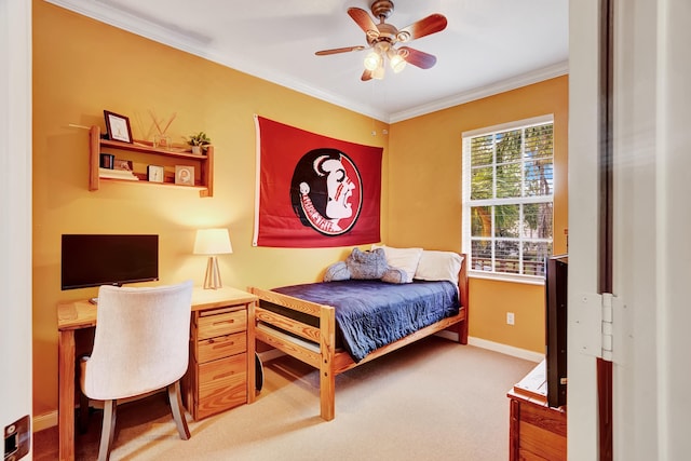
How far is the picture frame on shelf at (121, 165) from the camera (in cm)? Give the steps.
Opposite edges: (113, 163), (133, 167)
True span ≈ 14.5 cm
Span in the image = √((133 − 113)² + (167 − 163)²) = 20 px
Focal length ≈ 330 px
Depth = focal length × true span / span in the image = 330 × 14.5 / 20 = 239.2 cm
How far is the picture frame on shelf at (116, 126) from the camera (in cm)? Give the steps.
Opposite edges: (103, 110), (132, 142)
True span ≈ 29.6 cm
Span in the image = √((132 − 103)² + (142 − 110)²) = 43 px
Depth = focal length × true span / span in the image = 330 × 29.6 / 43 = 227.2 cm
